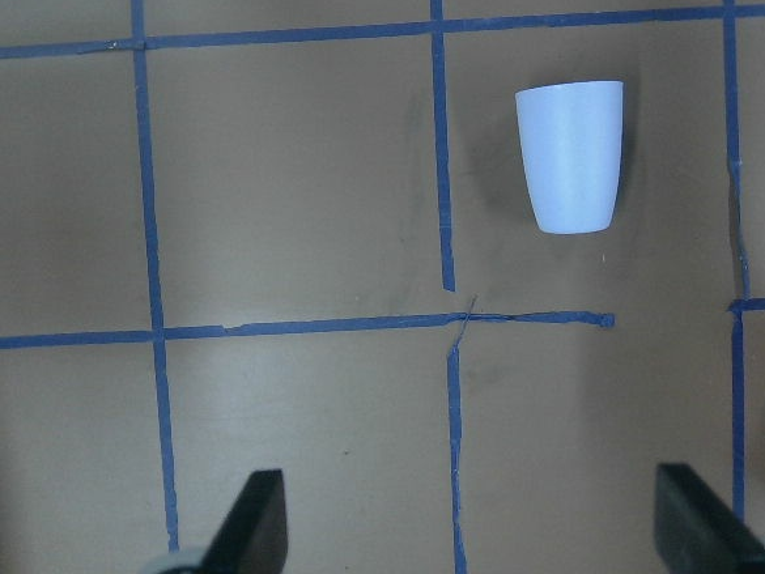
In this picture, the cup is left of the gripper or right?
right
Tell me whether the jaws would still fall short of the cup once pushed 48 centimetres along their axis. Return a boolean.
False
Using the camera on the wrist, should the hand be nudged up or down to point right at the cup?
up
